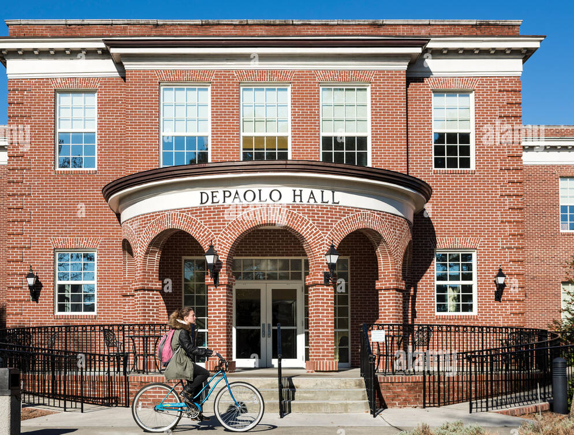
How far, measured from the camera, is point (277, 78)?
19.9 m

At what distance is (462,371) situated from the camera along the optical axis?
14.9 metres

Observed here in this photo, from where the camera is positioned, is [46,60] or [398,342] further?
[46,60]

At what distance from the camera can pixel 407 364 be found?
14.7m

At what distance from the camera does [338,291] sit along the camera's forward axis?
63.6 ft

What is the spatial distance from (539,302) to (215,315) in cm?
1637

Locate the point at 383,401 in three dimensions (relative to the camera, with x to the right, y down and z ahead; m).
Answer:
(2.09, 3.96, 14.24)

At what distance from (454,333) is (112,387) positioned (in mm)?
9065

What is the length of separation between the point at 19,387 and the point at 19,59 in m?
13.6

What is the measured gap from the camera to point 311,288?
1590 cm

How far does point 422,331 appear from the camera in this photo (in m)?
15.9

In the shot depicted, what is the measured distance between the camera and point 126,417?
40.9 feet

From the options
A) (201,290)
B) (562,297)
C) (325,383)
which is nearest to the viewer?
(325,383)

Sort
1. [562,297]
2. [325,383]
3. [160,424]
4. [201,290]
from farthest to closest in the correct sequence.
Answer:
[562,297] → [201,290] → [325,383] → [160,424]

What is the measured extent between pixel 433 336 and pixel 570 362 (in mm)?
4365

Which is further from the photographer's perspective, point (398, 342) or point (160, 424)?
point (398, 342)

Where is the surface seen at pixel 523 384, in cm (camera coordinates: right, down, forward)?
(516, 365, 1457)

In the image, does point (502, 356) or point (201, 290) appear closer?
point (502, 356)

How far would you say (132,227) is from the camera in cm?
1732

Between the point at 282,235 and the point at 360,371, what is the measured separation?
497cm

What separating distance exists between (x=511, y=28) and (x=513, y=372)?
11027mm

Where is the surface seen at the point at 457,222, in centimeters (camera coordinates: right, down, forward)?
(518, 16, 2033)

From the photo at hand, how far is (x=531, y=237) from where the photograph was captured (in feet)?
90.4
